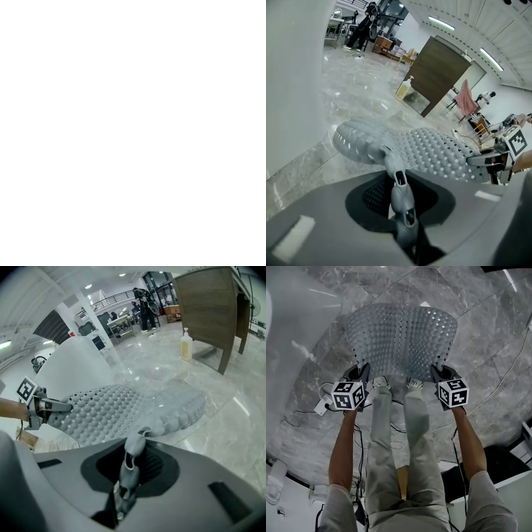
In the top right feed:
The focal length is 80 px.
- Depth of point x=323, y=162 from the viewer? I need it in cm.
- 30.9 centimeters
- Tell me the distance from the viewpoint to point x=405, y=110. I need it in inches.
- 35.3 inches
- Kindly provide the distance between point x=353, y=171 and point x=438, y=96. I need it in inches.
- 37.4 inches
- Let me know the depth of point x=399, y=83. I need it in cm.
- 134.7 centimeters
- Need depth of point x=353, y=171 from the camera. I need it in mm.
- 362 millimeters
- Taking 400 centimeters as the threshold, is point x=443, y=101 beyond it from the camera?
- No
